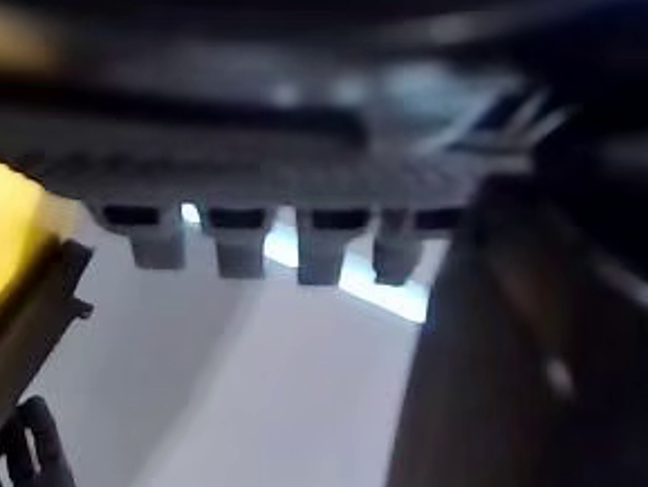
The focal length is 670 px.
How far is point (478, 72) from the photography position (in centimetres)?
5.6

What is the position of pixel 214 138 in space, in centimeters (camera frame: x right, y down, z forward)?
(-1.0, -0.9, 6.1)

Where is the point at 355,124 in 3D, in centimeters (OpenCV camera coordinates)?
(0.3, -1.0, 5.9)

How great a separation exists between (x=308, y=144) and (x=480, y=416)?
2.8 centimetres

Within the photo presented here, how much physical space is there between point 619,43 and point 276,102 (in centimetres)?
2.7

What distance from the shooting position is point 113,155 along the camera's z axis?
0.07 m

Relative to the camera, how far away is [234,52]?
55 mm

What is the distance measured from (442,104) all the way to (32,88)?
0.112 ft

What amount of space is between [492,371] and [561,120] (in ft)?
0.07

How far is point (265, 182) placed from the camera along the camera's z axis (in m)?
0.07

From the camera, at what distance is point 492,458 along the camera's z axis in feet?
0.17

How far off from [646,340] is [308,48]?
0.108 ft

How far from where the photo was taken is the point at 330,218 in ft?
0.34

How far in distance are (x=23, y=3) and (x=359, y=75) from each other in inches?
1.03

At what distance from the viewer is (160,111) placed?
0.193 ft

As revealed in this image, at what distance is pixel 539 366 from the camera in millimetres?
51

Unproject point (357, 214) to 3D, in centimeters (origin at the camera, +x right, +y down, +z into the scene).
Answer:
(0.5, -0.4, 10.0)

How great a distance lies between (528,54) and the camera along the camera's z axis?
0.06 m
